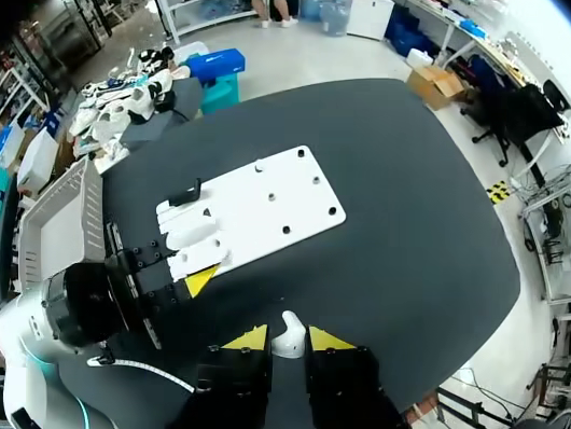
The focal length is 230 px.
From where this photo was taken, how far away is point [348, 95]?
47.9 centimetres.
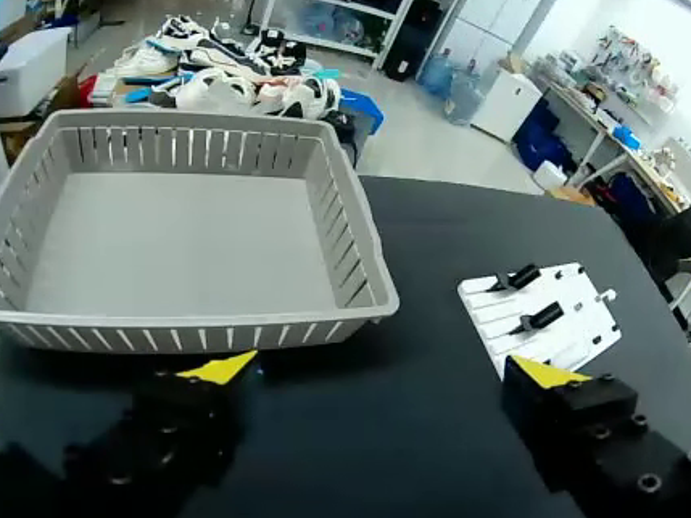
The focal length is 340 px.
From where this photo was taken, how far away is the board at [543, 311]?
35.5 centimetres.
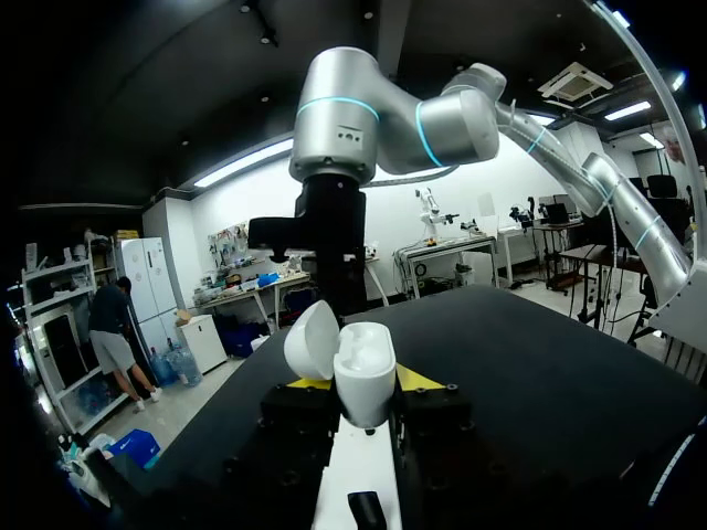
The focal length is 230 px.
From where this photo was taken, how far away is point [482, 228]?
253.5 centimetres.
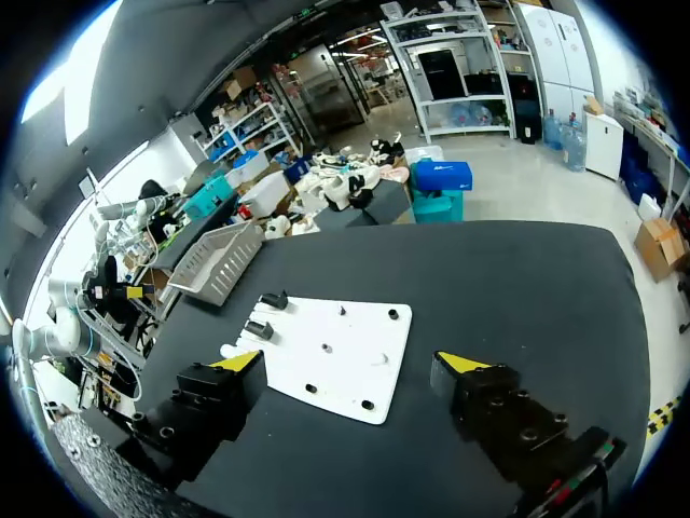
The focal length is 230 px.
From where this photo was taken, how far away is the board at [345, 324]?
31.6 centimetres.
